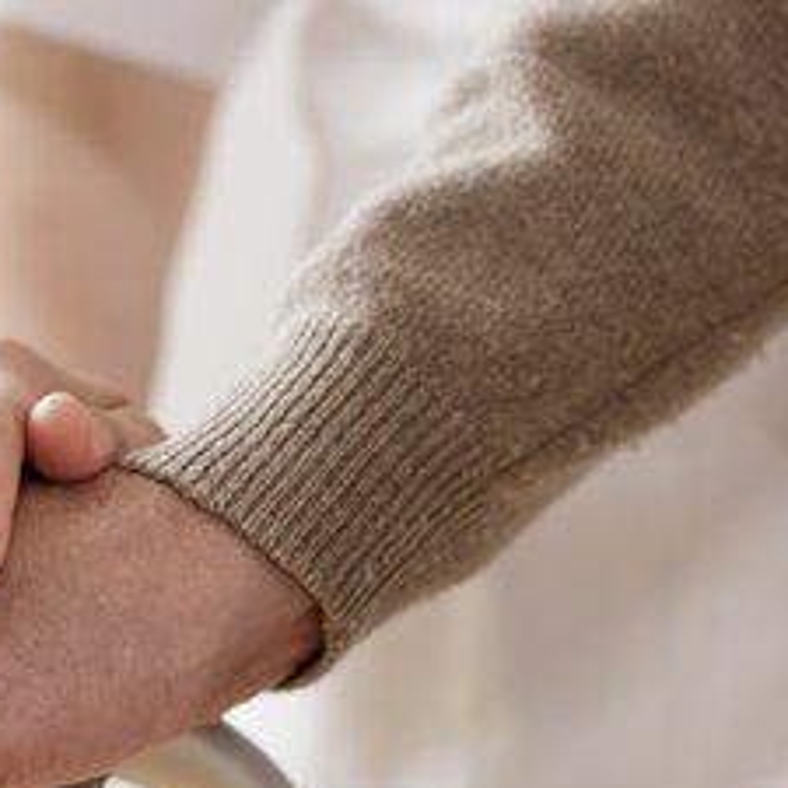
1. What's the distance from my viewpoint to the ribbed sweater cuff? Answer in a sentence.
Measured from the camera, the ribbed sweater cuff is 1128mm away.
